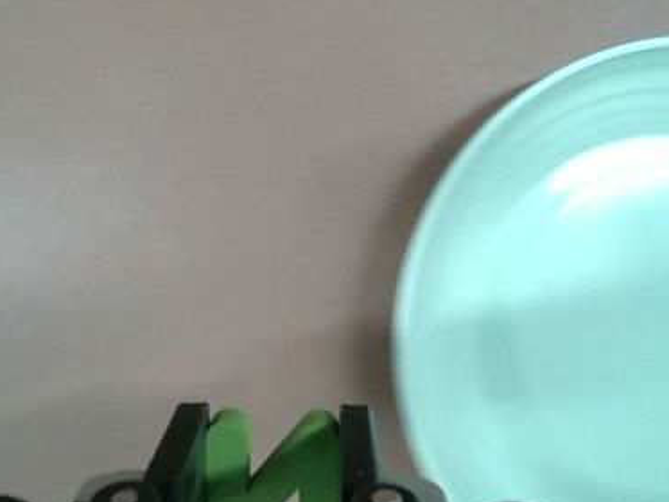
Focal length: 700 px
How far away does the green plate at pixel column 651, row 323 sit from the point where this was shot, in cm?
25 cm
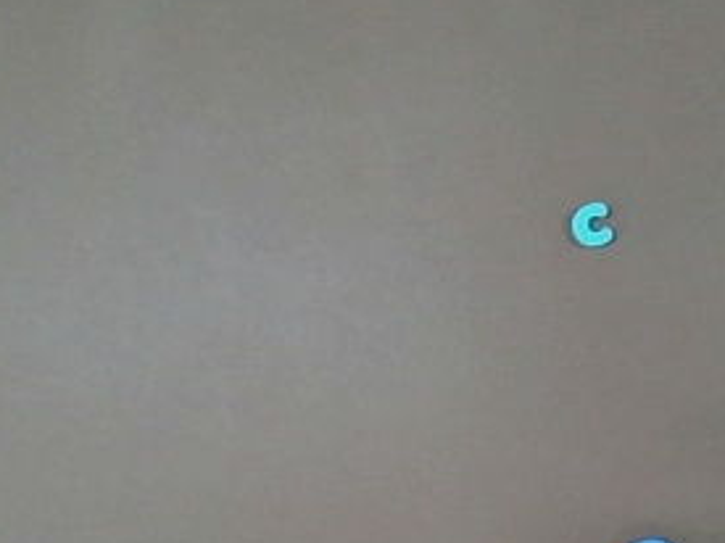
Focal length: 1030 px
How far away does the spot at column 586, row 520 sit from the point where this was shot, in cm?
58 cm
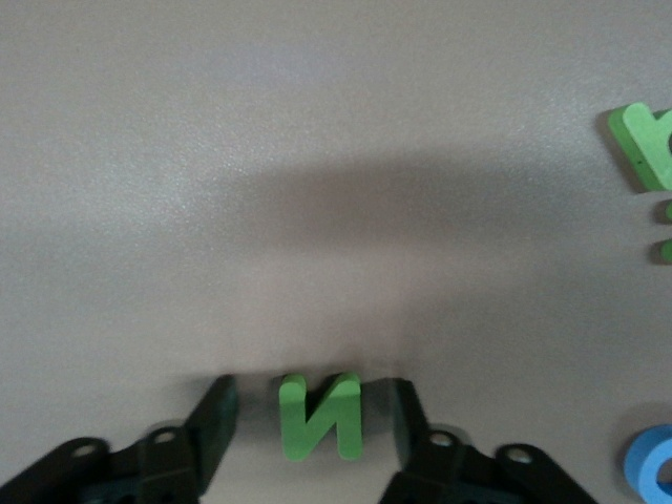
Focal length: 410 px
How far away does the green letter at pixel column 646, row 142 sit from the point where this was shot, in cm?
13 cm
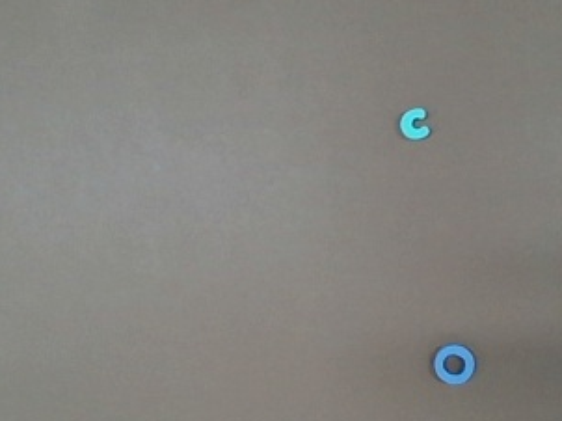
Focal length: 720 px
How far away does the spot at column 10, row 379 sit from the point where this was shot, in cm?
63 cm
